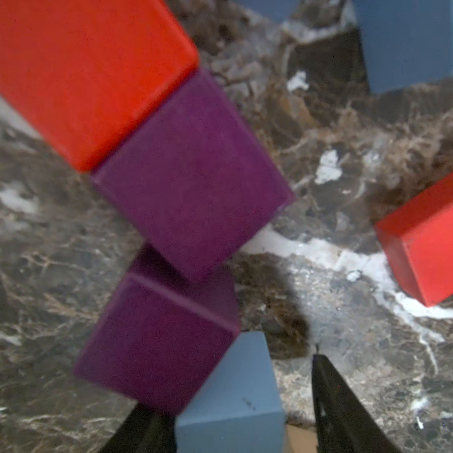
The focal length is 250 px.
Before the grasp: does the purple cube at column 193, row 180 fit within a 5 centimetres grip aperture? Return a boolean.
True
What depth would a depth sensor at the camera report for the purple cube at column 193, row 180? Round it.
5 centimetres
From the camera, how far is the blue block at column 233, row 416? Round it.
7 centimetres
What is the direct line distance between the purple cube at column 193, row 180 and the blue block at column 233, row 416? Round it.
6 centimetres
